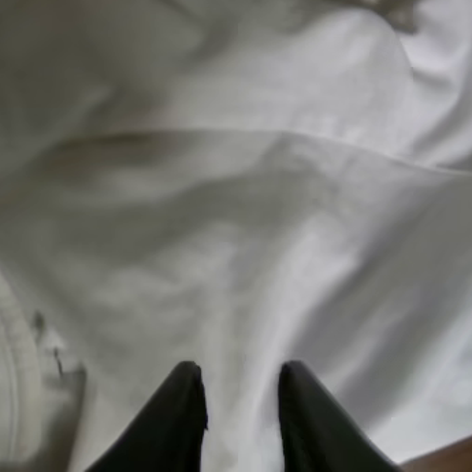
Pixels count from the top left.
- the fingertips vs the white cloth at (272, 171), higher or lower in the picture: lower
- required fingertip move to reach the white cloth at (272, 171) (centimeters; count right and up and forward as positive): (+1, +2, +8)
